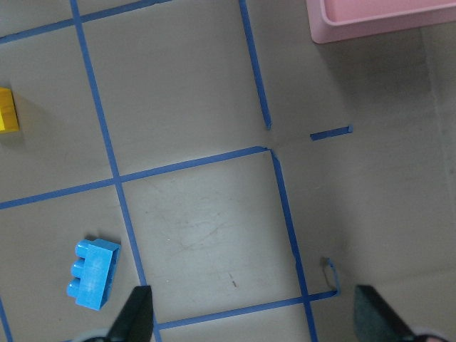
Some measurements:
Input: Give the along-axis distance from the fingertip plane to the blue block near column 94, row 270.
Output: About 308 mm.
Input: Which way is the blue block near column 94, row 270, left or right of the gripper jaws?
Output: Hmm, left.
